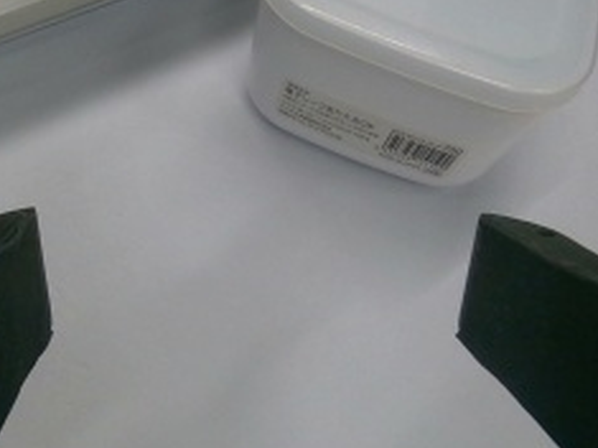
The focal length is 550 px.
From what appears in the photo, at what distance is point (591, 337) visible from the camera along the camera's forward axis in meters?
0.084

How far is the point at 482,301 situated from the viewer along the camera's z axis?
0.106 meters

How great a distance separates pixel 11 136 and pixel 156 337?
98 millimetres

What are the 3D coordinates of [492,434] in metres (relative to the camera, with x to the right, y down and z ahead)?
(0.063, 0.070, 0.190)

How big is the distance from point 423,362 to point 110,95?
15.8 centimetres

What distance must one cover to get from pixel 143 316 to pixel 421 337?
0.320 feet

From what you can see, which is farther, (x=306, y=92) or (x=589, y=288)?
(x=306, y=92)

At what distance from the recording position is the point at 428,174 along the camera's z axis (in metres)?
0.217

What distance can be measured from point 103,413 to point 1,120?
4.76 inches

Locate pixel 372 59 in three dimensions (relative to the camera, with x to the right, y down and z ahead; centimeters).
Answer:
(2.2, -5.1, 18.1)

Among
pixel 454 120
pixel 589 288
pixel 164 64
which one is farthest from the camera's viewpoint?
pixel 164 64

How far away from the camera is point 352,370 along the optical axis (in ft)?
0.618

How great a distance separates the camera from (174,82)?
232mm

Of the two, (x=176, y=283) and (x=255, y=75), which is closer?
(x=176, y=283)

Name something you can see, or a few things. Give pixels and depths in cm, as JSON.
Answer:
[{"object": "white box", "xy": [428, 57], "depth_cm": 17.8}]

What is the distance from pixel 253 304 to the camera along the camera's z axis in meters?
0.191

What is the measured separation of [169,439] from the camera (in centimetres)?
16.2

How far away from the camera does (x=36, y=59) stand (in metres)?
0.221
